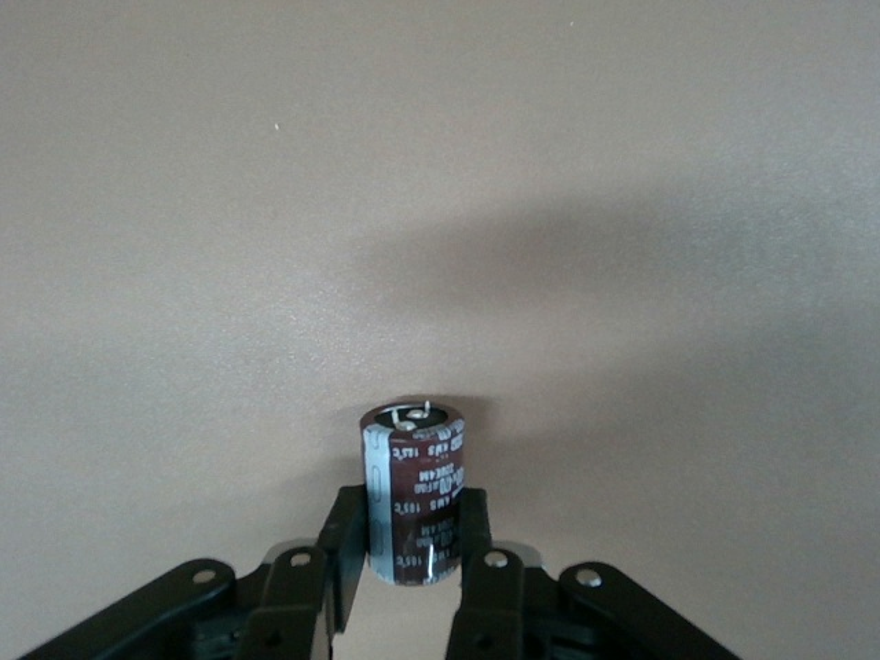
> Looking at this photo, what's the depth of the upright brown electrolytic capacitor at pixel x=413, y=487, in m? No need to be exact.
About 0.14 meters.
> Set the gripper width for the upright brown electrolytic capacitor at pixel x=413, y=487: how wide is it, in m? No need to be exact.
About 0.03 meters.
> Length of the upright brown electrolytic capacitor at pixel x=413, y=487 (longest side), in m? No need to be exact.
About 0.05 meters.
